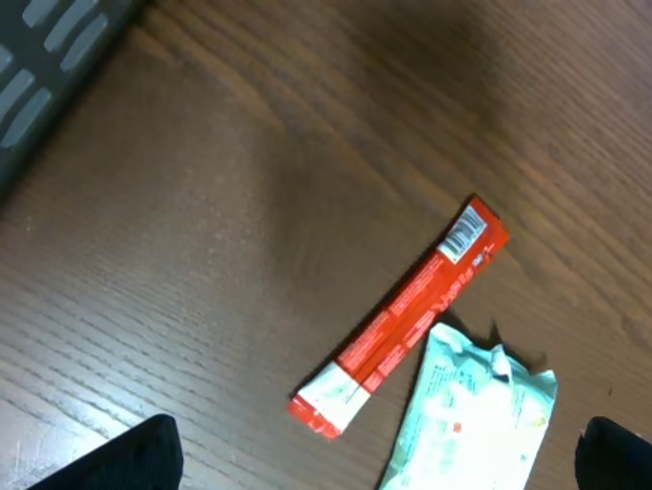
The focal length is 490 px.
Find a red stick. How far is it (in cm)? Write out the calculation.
Position in the image: (403, 316)
Endpoints: (307, 424), (495, 215)
Size in pixels = √((495 − 307)² + (424 − 215)²) = 281 px
Real size ≈ 15.5 cm
Depth = focal length × real size ÷ size in pixels = 490 × 15.5 ÷ 281 = 27.0 cm
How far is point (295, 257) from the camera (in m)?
0.259
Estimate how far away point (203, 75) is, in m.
0.245
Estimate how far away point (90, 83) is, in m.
0.232
